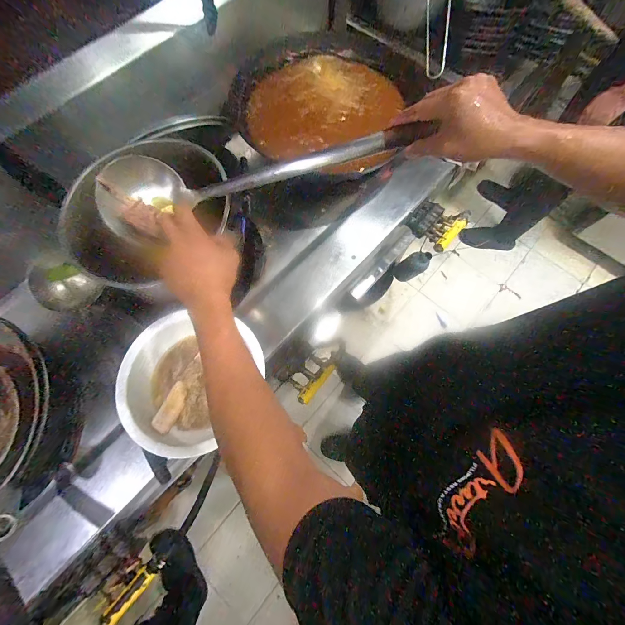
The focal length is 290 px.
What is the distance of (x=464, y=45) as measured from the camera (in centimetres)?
65.1

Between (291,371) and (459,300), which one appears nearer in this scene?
(291,371)

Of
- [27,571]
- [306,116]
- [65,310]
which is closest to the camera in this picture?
[27,571]

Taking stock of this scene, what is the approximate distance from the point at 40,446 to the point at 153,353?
0.779 feet

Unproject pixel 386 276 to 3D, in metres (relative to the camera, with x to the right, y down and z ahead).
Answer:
(0.237, -0.116, 0.935)

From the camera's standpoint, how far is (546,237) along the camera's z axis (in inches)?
55.40

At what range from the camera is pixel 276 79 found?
0.706 meters

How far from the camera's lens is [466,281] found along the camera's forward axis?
1.409 metres

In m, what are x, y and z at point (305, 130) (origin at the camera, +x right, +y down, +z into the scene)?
(-0.016, -0.425, 0.678)

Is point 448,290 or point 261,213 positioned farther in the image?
point 448,290

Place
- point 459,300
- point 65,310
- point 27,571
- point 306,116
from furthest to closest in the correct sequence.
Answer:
point 459,300 → point 306,116 → point 65,310 → point 27,571

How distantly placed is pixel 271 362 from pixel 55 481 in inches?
16.17

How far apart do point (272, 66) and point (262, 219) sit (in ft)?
1.293

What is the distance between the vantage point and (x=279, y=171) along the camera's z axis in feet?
1.328

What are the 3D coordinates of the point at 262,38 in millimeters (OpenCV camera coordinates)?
(-121, -669, 709)

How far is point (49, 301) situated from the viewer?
586mm

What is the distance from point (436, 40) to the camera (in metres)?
0.695

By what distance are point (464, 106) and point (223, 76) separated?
644 millimetres

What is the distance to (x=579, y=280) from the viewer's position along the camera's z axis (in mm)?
1372

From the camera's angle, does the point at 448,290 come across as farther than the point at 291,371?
Yes

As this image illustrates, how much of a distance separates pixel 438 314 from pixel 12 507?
1403mm

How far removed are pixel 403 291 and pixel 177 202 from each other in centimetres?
110.9

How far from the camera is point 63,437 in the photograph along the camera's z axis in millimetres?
517
